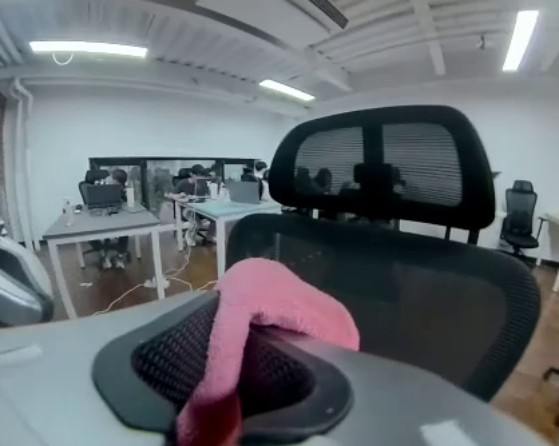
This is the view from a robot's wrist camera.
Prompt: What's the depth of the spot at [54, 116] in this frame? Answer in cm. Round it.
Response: 144 cm.

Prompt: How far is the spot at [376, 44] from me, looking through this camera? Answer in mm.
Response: 2214 mm.

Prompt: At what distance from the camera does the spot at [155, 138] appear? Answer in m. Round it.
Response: 2.66 m.

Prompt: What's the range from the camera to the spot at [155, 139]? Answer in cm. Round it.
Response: 267 cm.

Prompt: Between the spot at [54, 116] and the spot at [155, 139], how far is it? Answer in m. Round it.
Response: 1.65 m.

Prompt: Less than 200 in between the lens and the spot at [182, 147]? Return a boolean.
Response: True

